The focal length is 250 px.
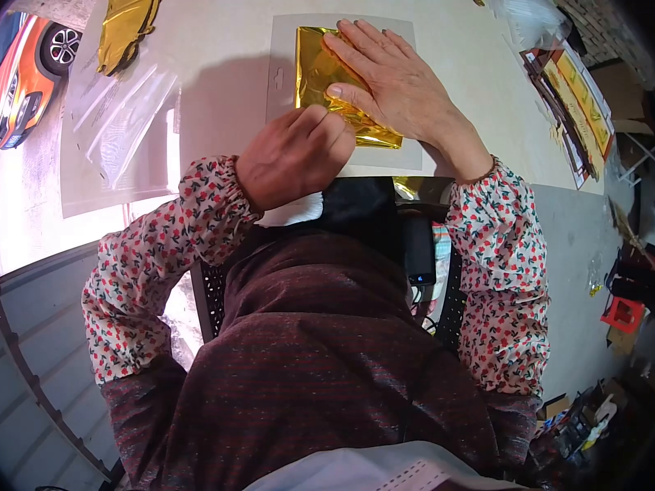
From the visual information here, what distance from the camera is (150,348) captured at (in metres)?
0.190

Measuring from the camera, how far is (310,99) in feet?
0.726

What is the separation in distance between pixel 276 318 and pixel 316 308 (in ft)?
0.186

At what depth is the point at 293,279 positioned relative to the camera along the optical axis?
326 millimetres

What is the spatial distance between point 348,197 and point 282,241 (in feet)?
0.445

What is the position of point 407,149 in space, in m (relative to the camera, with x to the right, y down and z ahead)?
(0.084, -0.099, 0.240)

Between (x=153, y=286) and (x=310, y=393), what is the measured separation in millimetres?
188

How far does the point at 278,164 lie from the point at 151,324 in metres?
0.216

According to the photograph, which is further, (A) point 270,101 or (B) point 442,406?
(A) point 270,101

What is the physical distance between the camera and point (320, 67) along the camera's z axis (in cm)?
21.4

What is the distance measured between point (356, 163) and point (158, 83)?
27.4cm

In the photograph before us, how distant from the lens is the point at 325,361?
21.6 centimetres

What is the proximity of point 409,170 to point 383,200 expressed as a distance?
7.38 inches

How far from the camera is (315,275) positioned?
12.91 inches

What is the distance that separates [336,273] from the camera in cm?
32.8

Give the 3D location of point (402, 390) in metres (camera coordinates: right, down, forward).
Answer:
(0.071, 0.135, 0.199)

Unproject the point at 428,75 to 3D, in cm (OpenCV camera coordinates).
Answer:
(10.4, -17.0, 19.6)

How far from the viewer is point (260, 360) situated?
0.709ft

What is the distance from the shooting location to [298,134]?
0.175m
